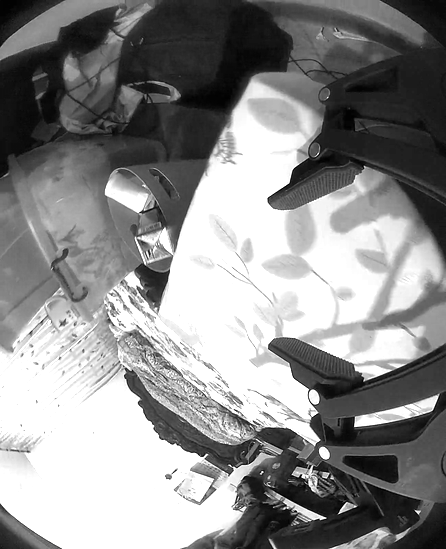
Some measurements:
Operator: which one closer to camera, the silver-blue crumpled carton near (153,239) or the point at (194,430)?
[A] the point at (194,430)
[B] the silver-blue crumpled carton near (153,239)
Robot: B
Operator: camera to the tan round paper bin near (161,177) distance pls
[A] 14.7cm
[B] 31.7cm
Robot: B
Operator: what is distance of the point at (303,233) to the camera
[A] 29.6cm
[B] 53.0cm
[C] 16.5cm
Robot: C
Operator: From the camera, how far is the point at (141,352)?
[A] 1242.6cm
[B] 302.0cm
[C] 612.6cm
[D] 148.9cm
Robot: D
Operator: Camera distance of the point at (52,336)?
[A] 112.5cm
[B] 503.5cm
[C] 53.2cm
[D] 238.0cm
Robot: A
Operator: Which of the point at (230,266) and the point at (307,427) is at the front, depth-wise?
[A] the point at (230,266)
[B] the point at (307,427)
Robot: A
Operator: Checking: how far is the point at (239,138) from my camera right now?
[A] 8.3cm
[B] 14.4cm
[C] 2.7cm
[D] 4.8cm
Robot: B
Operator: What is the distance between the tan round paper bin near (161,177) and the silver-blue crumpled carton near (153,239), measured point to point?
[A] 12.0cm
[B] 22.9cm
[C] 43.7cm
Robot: A
